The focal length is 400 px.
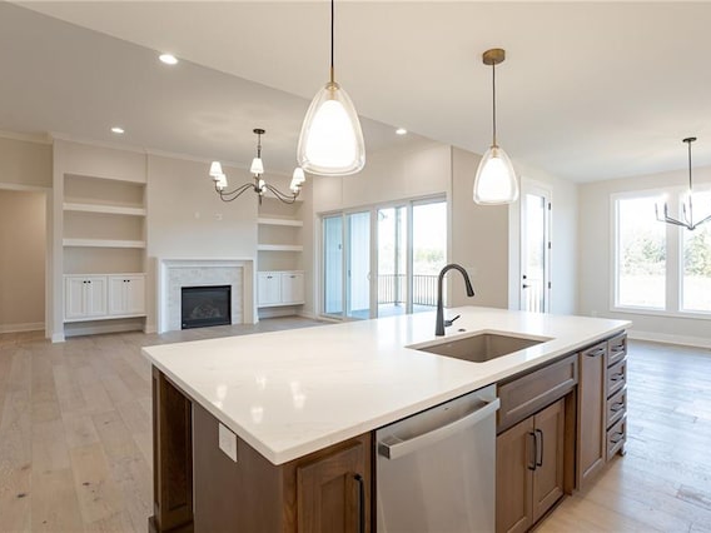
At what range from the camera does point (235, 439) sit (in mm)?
1107

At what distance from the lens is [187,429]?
5.79 feet

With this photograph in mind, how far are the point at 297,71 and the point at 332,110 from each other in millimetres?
1545

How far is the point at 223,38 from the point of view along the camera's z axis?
7.85 feet

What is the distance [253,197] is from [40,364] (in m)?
4.28

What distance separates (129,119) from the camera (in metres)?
5.23

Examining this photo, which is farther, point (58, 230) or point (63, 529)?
point (58, 230)

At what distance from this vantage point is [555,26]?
7.36 feet

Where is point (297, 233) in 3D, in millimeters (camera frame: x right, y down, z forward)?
(-1271, -733, 8848)

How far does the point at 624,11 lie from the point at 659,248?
5.15 m

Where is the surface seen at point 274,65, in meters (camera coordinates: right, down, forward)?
(-0.54, -1.37, 2.73)

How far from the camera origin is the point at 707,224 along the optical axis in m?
5.46

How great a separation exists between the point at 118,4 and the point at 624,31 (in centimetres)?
280

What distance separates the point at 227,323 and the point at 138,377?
334 centimetres

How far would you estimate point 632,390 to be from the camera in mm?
3618

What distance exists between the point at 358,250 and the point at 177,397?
19.4 feet

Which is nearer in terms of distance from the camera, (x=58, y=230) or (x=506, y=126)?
(x=506, y=126)

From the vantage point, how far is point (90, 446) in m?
2.72

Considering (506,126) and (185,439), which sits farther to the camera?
(506,126)

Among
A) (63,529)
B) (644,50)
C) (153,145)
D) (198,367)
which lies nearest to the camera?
(198,367)

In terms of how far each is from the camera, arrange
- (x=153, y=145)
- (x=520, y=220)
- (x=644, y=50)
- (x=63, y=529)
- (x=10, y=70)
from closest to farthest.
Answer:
(x=63, y=529)
(x=644, y=50)
(x=10, y=70)
(x=520, y=220)
(x=153, y=145)

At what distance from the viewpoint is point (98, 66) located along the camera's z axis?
149 inches

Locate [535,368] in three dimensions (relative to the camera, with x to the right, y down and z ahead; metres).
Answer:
(0.77, 0.43, 1.66)
